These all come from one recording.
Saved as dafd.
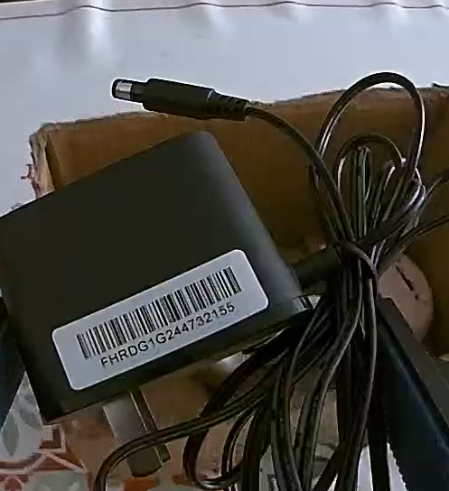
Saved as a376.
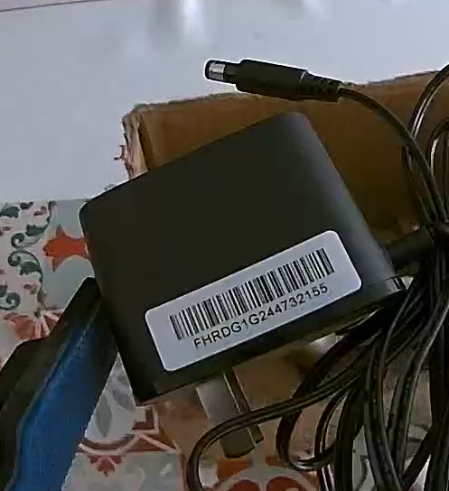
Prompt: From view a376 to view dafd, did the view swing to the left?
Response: No.

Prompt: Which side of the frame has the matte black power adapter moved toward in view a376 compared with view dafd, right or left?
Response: Right.

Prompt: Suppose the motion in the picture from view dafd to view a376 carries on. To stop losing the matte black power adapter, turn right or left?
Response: Right.

